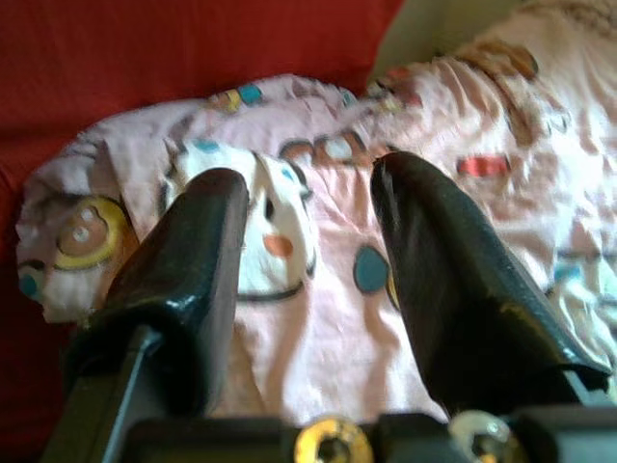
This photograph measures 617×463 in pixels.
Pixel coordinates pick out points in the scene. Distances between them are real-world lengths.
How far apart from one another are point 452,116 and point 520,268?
612mm

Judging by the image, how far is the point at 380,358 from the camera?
34.7cm

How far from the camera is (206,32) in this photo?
44.5 centimetres

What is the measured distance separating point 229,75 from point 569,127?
0.522m

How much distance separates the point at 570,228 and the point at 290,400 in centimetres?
36.2

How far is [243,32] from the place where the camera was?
0.475 m

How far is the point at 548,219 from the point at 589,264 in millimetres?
62

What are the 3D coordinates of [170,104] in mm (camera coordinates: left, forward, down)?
(179, 507, -164)

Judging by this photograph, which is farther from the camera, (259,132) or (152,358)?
(259,132)

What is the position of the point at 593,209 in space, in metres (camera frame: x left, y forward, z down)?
(-0.341, 0.447, -0.022)

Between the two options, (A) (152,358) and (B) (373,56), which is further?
(B) (373,56)

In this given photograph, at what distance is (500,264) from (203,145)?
36.4 centimetres

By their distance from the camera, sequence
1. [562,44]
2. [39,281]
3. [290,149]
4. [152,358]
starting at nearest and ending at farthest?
[152,358], [39,281], [290,149], [562,44]

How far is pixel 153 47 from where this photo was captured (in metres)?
0.423

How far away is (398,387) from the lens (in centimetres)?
33.1

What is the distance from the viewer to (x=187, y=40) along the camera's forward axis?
440 millimetres

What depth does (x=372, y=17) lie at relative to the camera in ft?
1.981

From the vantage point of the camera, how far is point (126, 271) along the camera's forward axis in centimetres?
6.7

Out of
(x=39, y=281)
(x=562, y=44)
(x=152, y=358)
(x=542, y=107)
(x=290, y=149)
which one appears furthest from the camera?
(x=562, y=44)

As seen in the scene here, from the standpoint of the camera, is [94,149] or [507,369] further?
[94,149]

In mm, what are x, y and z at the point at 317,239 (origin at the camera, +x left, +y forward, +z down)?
(-13, 393, 12)

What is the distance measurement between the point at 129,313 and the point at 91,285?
1.090 ft

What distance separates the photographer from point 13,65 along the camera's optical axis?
34.6 cm
